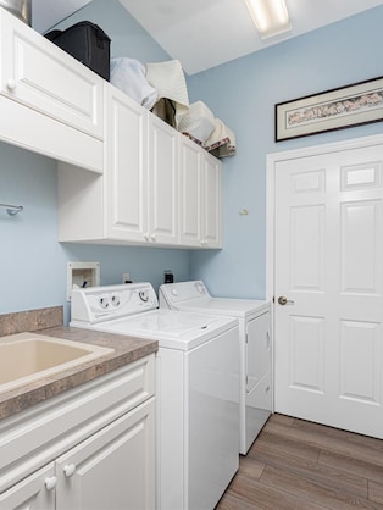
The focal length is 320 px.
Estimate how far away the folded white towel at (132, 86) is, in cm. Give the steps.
Edge pixels: (110, 61), (158, 96)
Real size: about 34.7 cm
Apparent size = sqrt((158 - 110)^2 + (96 - 61)^2) = 59 px
Depth = focal length * real size / apparent size = 320 * 34.7 / 59 = 188.2 cm
